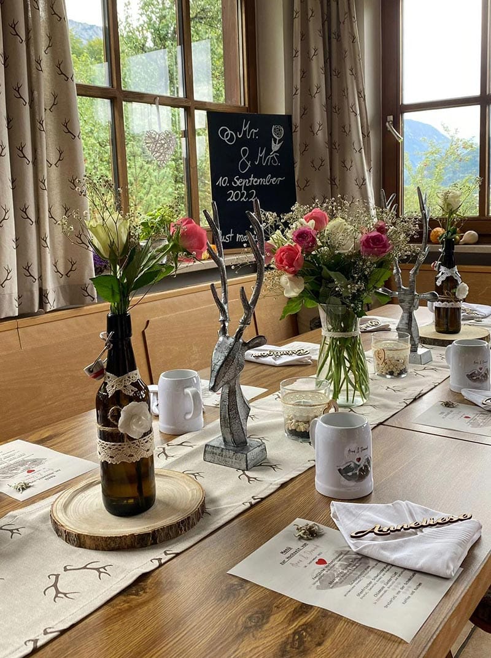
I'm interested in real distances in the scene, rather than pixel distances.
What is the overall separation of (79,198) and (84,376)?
67 cm

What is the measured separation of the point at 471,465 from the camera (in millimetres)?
1170

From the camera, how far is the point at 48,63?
2426mm

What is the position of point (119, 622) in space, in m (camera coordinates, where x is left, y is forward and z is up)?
(0.15, 0.76, -0.34)

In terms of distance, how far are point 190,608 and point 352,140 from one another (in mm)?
3319

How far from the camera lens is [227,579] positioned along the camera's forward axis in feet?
2.78

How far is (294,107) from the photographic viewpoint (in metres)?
3.64

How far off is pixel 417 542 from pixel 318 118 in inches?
123

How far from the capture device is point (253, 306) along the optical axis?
120cm

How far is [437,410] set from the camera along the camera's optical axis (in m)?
1.48

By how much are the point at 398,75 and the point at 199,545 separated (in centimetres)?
373

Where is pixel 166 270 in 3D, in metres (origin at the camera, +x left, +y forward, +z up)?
(0.12, 1.00, 0.09)

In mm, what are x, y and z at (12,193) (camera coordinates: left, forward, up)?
(812, 2301, 473)

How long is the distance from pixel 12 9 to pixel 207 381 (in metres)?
1.48

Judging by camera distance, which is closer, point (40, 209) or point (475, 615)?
point (475, 615)

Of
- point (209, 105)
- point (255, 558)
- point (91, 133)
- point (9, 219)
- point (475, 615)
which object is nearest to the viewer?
point (255, 558)

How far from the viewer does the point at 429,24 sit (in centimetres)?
386

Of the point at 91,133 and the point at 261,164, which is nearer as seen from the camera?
the point at 91,133

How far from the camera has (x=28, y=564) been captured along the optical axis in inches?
34.9

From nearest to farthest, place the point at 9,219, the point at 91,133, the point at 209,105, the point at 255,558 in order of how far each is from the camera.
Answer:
the point at 255,558 < the point at 9,219 < the point at 91,133 < the point at 209,105

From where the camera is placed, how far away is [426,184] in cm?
402

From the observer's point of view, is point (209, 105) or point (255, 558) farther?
point (209, 105)

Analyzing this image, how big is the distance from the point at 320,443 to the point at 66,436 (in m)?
0.62
